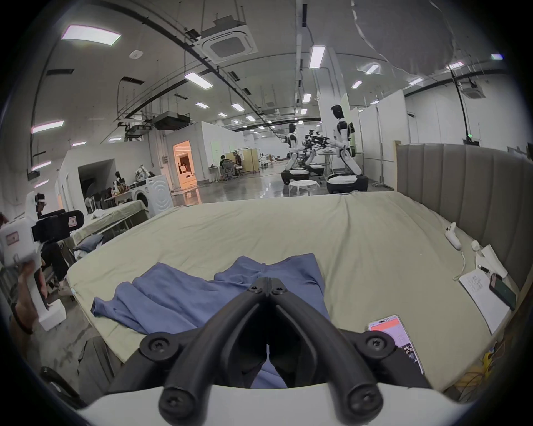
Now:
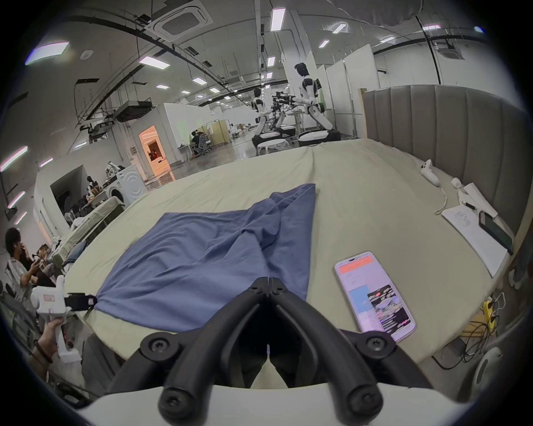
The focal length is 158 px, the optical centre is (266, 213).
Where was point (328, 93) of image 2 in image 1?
[359, 137]
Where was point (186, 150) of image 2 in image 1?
[215, 171]
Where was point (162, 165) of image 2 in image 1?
[190, 180]
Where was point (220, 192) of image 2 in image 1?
[256, 231]
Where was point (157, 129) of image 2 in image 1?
[191, 145]
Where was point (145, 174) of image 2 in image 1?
[172, 185]
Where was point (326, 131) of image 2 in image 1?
[354, 176]
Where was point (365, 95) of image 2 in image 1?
[399, 148]
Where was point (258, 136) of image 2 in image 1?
[287, 172]
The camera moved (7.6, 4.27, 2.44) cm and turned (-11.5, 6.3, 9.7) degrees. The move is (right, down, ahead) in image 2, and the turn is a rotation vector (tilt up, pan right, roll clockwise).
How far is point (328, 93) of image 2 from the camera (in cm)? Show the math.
In image 1: (359, 137)
Lens distortion: too large to triangulate
Depth ~ 317.3 cm
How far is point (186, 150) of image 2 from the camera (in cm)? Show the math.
In image 1: (215, 171)
Lens distortion: too large to triangulate
Depth ~ 658.7 cm
